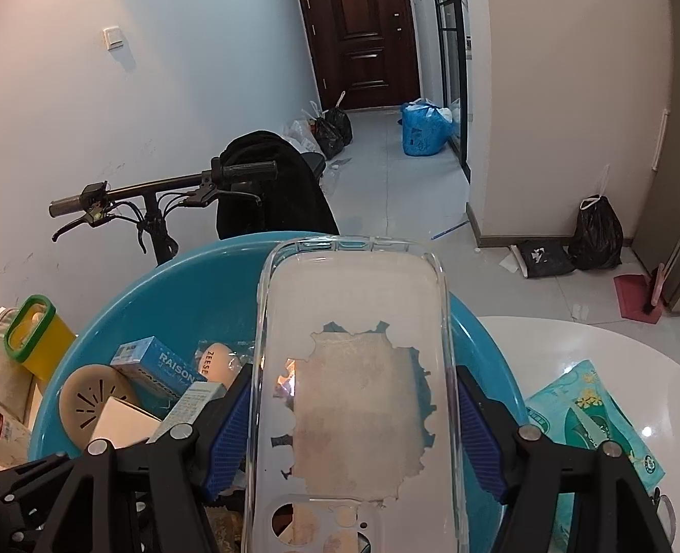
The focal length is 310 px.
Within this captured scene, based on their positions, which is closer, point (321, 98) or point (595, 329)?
point (595, 329)

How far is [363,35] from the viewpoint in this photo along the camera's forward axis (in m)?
2.715

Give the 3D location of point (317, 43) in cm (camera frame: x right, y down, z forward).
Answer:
(-28.0, -262.5, 281.8)

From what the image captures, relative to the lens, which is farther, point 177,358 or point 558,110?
point 558,110

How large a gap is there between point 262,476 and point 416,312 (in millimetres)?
82

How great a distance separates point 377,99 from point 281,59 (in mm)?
1497

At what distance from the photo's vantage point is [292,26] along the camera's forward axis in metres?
2.309

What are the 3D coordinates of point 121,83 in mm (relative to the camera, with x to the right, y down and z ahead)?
(-761, -670, 729)

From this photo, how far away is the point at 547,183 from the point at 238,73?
68.86 inches

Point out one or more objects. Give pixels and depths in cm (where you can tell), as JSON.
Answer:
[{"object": "clear phone case", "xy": [356, 405]}, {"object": "blue box", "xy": [159, 362], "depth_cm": 18.6}, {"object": "blue basin", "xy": [159, 294], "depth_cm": 24.6}]

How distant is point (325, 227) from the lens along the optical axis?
101.4 cm

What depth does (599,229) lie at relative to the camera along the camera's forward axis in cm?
102.1

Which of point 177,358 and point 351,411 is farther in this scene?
point 177,358

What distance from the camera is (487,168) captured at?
112.3 cm

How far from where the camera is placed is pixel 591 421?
0.136 m

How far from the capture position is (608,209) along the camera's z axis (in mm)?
1005

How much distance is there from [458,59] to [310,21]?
2027mm

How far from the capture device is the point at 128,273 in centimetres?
86.5
